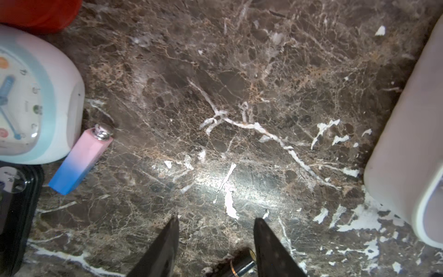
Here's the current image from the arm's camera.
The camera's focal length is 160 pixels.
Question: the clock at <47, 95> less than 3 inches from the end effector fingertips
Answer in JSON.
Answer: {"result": false}

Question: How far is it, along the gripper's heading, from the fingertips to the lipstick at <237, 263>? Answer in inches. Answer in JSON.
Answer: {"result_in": 2.3}

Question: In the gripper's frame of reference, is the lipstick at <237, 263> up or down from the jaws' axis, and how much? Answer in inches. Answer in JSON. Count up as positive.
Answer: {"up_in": -6.2}

